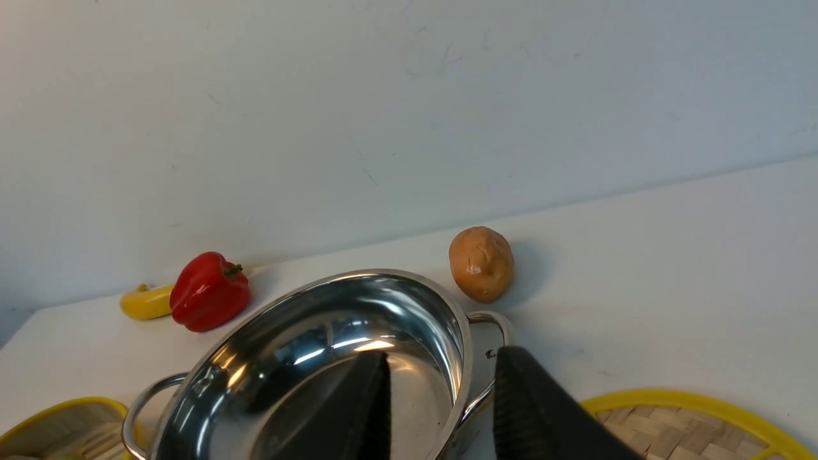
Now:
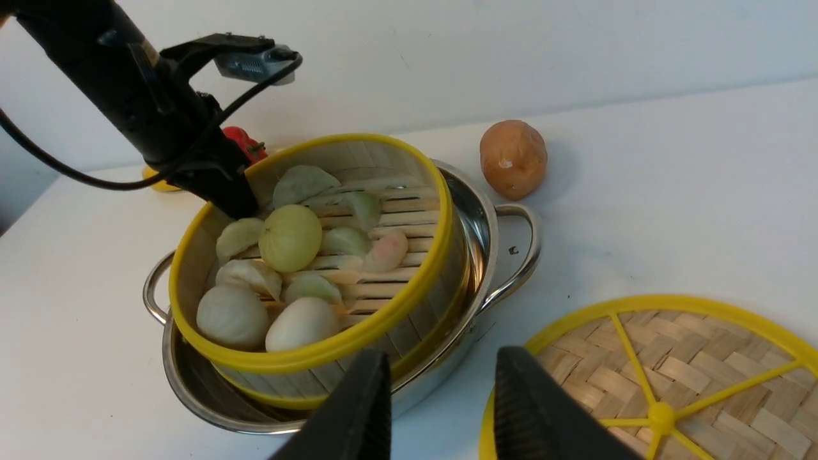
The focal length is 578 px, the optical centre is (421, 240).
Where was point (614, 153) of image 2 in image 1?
[576, 250]
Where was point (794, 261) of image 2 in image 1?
[755, 346]
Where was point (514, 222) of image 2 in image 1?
[486, 328]
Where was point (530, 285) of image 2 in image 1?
hidden
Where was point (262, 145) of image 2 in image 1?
[239, 267]
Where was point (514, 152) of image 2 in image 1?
[481, 258]
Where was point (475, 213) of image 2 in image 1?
[449, 322]
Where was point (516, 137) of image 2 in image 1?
[482, 243]
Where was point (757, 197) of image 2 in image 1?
[713, 285]
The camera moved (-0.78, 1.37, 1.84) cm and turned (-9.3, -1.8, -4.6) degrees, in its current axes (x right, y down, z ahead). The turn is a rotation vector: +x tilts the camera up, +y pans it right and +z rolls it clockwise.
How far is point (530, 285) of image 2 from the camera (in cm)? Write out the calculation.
In image 1: hidden, so can't triangulate
Depth ~ 47.7 cm
